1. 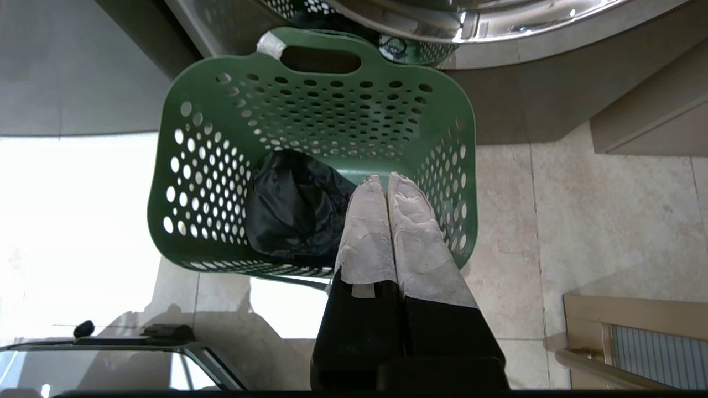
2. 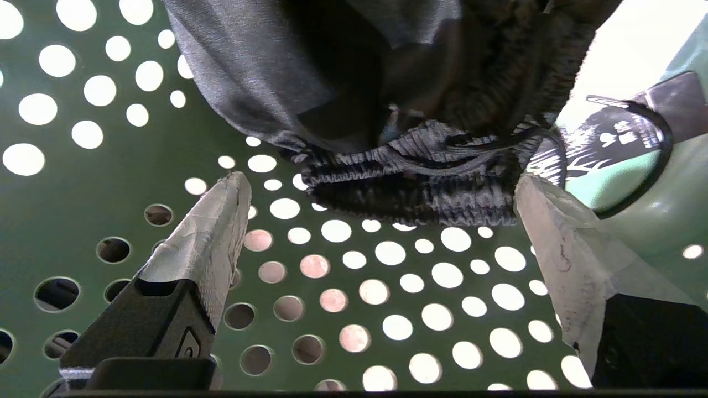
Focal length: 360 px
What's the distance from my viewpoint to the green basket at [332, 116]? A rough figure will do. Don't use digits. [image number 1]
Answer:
fifty-seven centimetres
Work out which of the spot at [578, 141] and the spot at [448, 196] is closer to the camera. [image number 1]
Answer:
the spot at [448, 196]
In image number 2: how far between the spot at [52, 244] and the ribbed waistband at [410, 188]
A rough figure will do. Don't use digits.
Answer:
nineteen centimetres
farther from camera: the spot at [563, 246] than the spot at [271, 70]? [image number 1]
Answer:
yes
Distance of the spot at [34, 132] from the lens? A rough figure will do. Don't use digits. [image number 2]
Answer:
seventeen centimetres
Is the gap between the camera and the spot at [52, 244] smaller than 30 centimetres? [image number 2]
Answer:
yes
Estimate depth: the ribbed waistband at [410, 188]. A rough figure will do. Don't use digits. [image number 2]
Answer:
twenty-three centimetres
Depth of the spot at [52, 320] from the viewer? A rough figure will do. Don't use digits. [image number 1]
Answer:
sixty-eight centimetres
